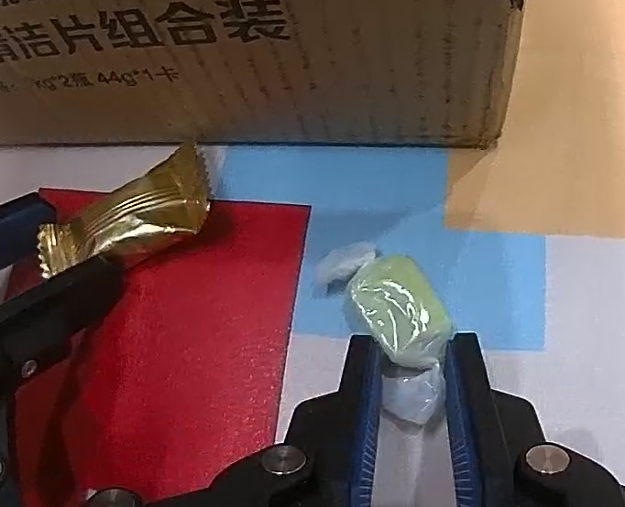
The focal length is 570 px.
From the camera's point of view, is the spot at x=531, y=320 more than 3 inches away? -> Yes.
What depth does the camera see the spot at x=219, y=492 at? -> Approx. 76 millimetres.
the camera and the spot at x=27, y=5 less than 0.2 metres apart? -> Yes.
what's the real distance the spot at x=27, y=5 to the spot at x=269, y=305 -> Approx. 93 millimetres.
